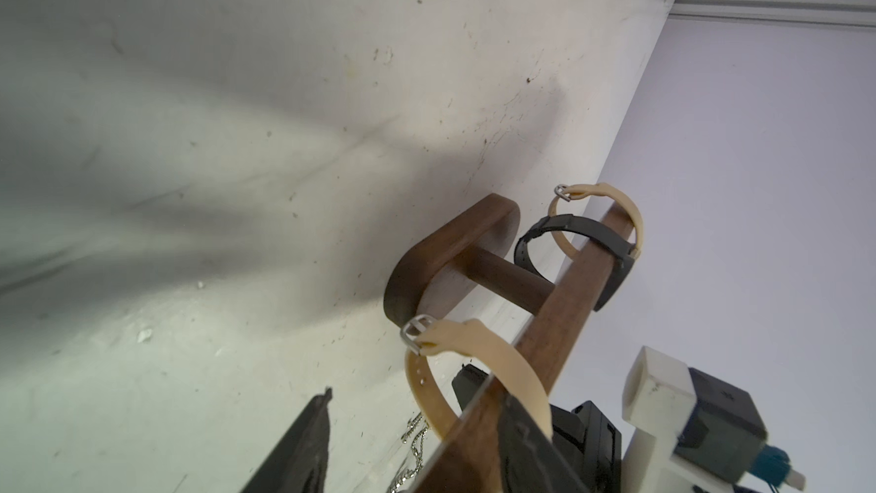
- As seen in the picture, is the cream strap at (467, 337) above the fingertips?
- Yes.
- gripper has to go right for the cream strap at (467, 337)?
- Yes.
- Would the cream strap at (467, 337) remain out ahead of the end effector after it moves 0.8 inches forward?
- Yes.
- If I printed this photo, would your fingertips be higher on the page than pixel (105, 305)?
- No.
